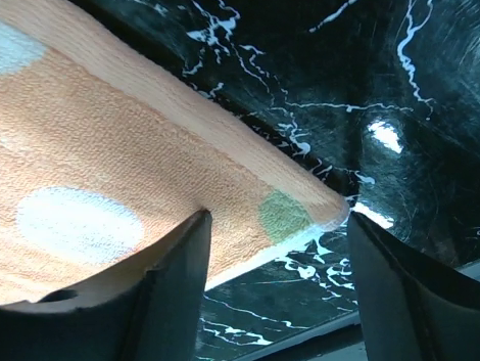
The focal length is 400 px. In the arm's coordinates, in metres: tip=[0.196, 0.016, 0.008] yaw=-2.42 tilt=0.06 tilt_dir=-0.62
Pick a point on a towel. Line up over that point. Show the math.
Towel: at (87, 151)
Going straight down, the gripper lands at: (278, 219)
Offset right in the image ≈ -0.058 m
Offset up in the image ≈ 0.037 m
Image right, in the arm's axes = (cos(yaw), sin(yaw)) = (cos(-2.42), sin(-2.42)) = (-0.751, -0.661)
Image up, in the arm's axes = (-sin(yaw), cos(yaw)) = (0.661, -0.751)
Move = offset right × image right + offset up × image up = -0.058 × (-0.751, -0.661) + 0.037 × (0.661, -0.751) = (0.068, 0.011) m
New position = tip + move = (0.196, 0.016) + (0.068, 0.011) = (0.264, 0.027) m
Distance to move = √(0.068² + 0.011²) = 0.069 m
Lined up before moving (within 0.02 m)? 0.069 ≥ 0.02, so no
